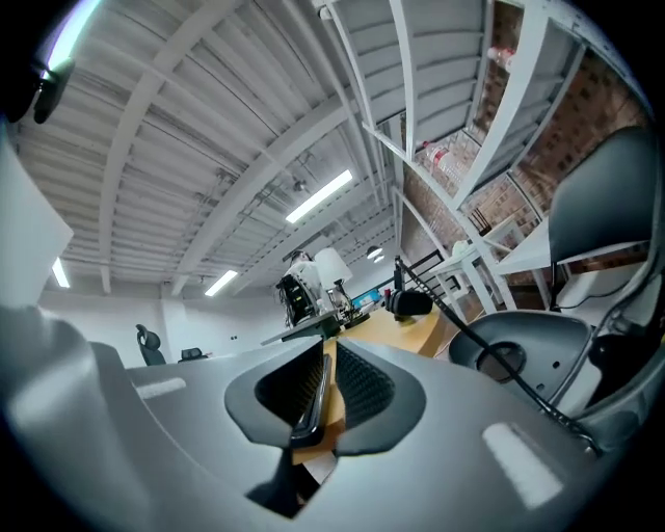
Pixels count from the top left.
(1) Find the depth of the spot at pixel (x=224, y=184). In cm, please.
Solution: 192
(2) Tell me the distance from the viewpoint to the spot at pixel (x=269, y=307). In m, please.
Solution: 5.56
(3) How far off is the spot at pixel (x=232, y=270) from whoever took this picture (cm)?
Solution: 292
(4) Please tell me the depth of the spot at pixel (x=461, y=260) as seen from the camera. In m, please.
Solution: 0.85
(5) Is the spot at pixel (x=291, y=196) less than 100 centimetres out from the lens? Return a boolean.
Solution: false
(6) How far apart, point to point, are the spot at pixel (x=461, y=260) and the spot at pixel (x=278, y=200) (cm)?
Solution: 284
